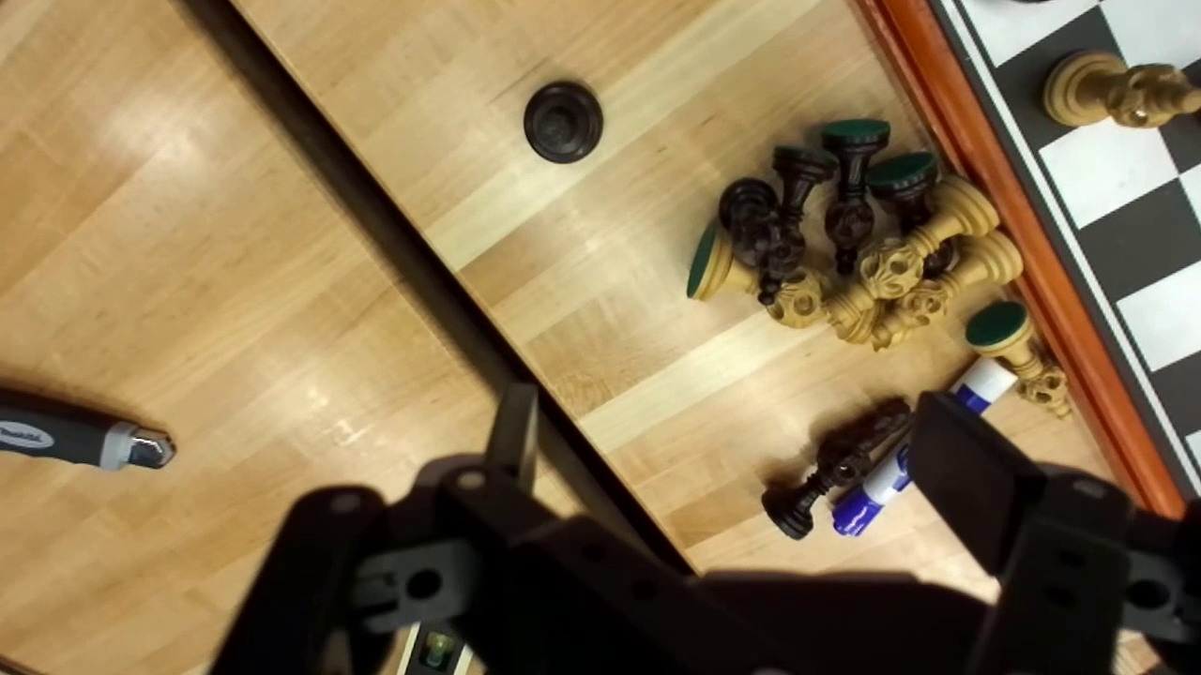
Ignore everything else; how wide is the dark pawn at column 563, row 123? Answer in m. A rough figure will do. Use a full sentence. Width-wise, the dark pawn at column 563, row 123 comes in at 0.04 metres.
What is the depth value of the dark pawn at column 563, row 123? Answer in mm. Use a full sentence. The range from the camera to the dark pawn at column 563, row 123 is 312 millimetres.
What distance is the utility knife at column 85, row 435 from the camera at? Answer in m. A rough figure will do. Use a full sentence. The z-distance from the camera to the utility knife at column 85, row 435 is 0.40 metres.
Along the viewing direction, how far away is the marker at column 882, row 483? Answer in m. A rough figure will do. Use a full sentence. The distance from the camera to the marker at column 882, row 483 is 0.35 metres.
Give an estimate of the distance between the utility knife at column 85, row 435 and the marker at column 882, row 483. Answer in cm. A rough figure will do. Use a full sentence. Going straight from the utility knife at column 85, row 435 to the marker at column 882, row 483 covers 45 centimetres.
